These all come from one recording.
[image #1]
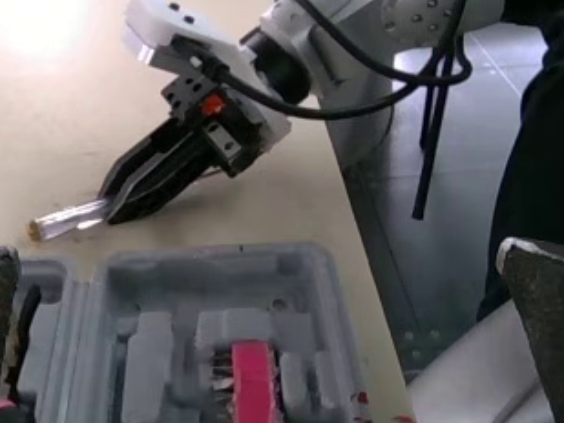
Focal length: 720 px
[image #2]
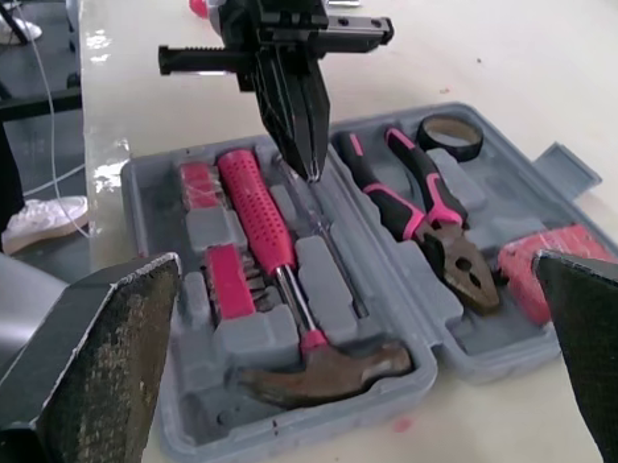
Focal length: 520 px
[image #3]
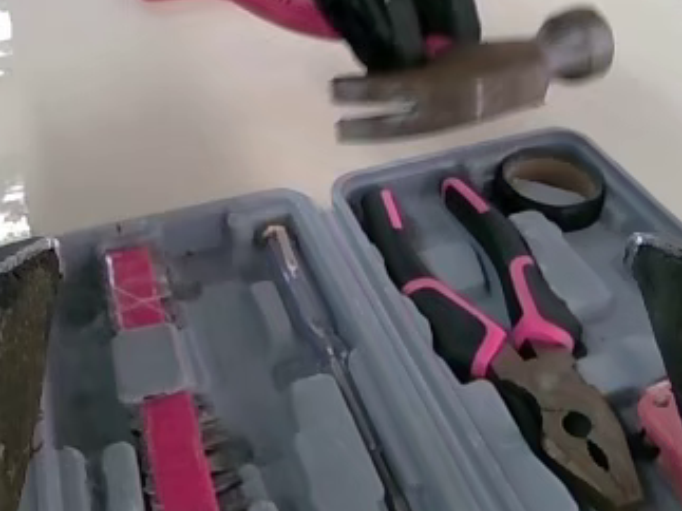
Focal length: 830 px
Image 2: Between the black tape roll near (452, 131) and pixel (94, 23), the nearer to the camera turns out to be the black tape roll near (452, 131).
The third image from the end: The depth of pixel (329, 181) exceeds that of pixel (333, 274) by 8.7 cm.
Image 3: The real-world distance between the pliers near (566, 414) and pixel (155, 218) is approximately 16.8 cm.
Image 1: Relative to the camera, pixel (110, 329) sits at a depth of 31.4 cm.
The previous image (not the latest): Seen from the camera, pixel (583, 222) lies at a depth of 28.0 cm.
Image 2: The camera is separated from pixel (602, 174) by 33.8 cm.
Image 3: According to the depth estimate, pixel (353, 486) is 24.0 cm from the camera.
